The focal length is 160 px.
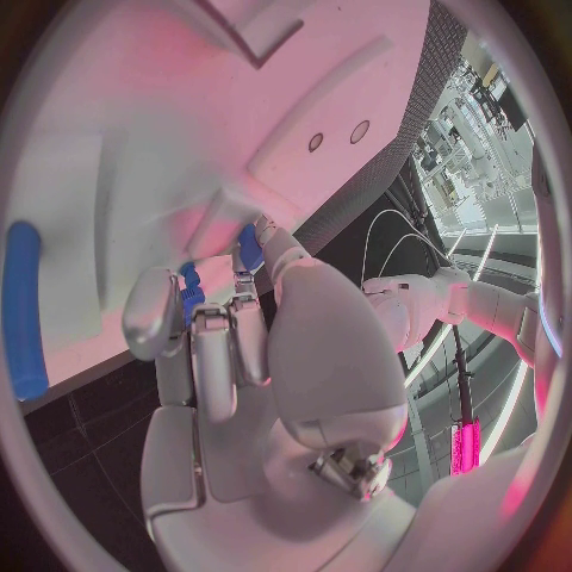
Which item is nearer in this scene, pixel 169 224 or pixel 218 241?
pixel 169 224

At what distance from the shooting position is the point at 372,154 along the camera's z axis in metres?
0.155

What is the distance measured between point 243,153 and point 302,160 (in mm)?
45

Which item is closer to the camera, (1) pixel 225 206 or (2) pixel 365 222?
(1) pixel 225 206

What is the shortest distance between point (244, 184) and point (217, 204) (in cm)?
2.1

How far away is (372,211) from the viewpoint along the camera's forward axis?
0.573 meters

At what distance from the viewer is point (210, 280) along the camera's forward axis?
182 millimetres

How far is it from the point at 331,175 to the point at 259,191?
0.285 ft

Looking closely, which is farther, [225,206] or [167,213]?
[225,206]

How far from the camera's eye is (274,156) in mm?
83

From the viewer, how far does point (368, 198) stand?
0.376 metres

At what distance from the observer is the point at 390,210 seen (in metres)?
0.532

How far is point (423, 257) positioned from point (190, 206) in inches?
32.09

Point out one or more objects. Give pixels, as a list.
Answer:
- long blue rod (23, 311)

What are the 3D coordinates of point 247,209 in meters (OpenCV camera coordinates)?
(-0.025, -0.045, 0.111)

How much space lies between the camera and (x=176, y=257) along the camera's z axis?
0.106 metres

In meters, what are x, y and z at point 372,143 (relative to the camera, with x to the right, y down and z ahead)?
(0.098, -0.122, 0.130)

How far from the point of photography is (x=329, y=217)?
30.8 centimetres
